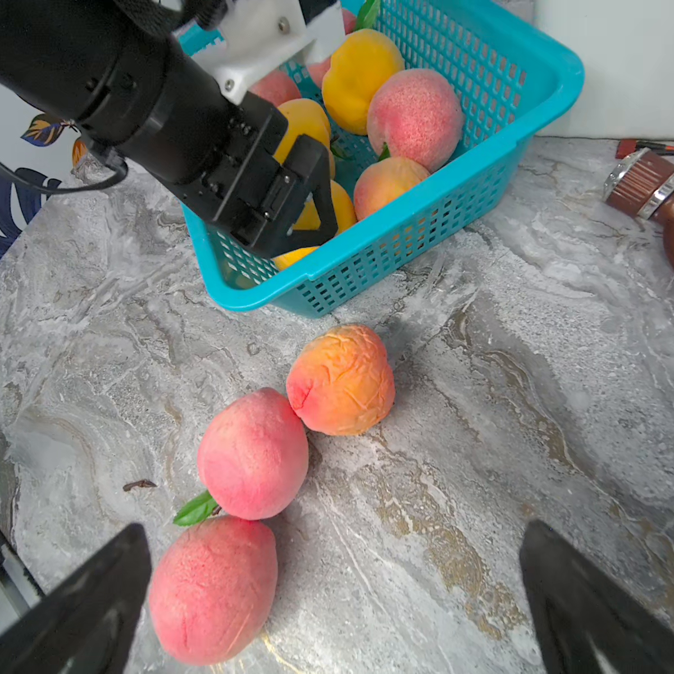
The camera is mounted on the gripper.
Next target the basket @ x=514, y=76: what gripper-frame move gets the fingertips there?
4.7 inches to the right, 4.6 inches up, 9.6 inches forward.

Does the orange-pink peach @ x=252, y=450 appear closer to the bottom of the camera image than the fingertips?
No.

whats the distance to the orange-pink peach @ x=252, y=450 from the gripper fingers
Around 5.6 inches.

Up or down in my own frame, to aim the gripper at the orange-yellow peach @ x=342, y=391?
Down.

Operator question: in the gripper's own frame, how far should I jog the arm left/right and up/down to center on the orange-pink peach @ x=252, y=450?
2.1 inches to the left, 2.9 inches down.

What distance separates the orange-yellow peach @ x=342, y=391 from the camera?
Around 9.2 inches.

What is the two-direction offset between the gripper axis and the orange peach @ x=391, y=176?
1.4 inches to the right, 2.3 inches up.

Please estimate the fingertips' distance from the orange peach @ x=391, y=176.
Around 9.6 inches.

